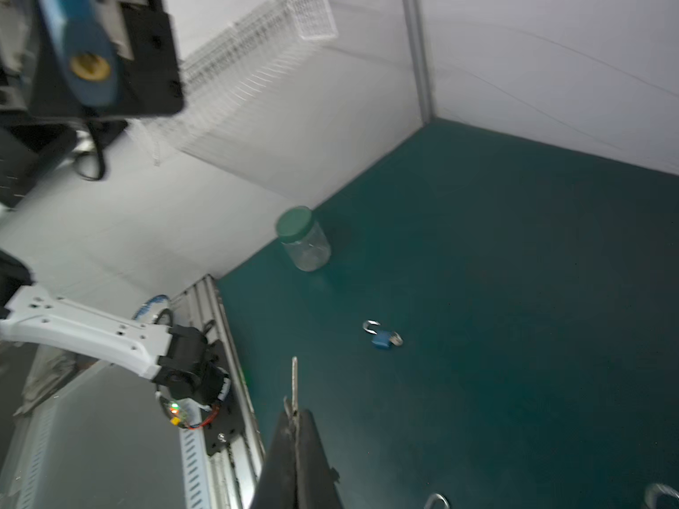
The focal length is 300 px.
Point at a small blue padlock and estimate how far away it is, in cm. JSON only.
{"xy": [388, 339], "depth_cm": 46.4}
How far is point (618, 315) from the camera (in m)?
0.37
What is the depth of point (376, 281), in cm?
55.5
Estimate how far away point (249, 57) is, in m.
0.59
